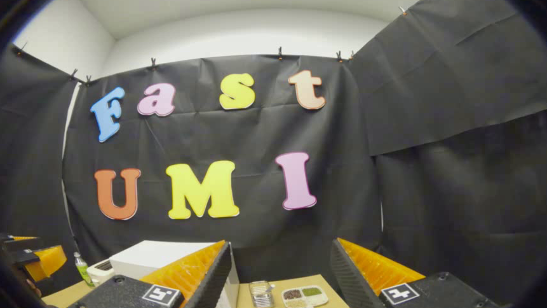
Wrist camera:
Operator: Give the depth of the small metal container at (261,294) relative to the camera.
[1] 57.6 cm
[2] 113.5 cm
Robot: [1]
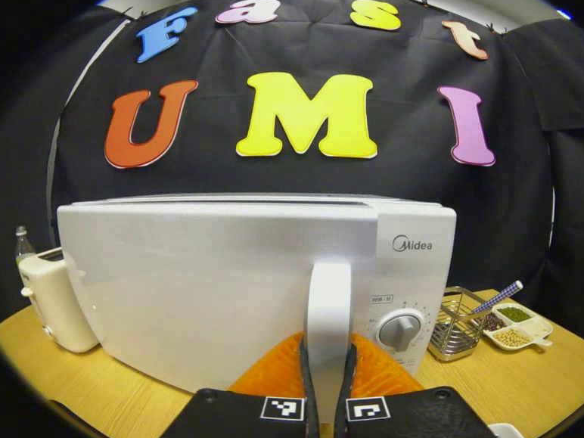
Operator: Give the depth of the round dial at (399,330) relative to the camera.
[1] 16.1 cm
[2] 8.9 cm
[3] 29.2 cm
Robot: [1]
